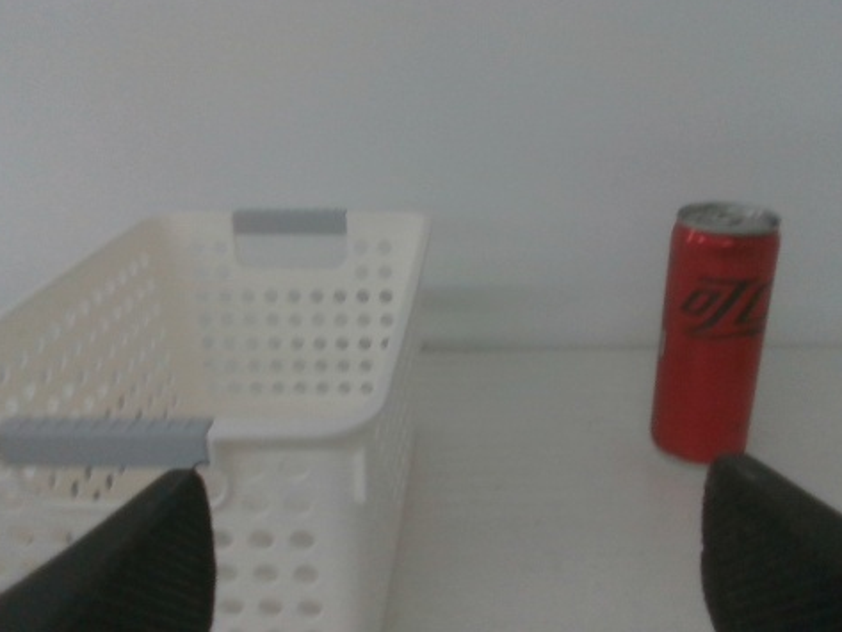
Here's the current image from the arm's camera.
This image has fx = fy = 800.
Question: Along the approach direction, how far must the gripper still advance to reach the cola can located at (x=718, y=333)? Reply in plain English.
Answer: The approach-axis offset between the TCP and the cola can located at (x=718, y=333) is 30.3 cm.

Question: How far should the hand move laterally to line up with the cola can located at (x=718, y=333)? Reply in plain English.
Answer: Measured left/right from the fingertips, the cola can located at (x=718, y=333) sits 15.2 cm to the right.

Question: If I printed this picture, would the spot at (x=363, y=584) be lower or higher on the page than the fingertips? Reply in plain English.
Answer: The spot at (x=363, y=584) is lower in the picture.

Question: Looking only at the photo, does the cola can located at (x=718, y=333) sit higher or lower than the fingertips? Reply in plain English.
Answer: In the photo, the cola can located at (x=718, y=333) appears higher than the fingertips.

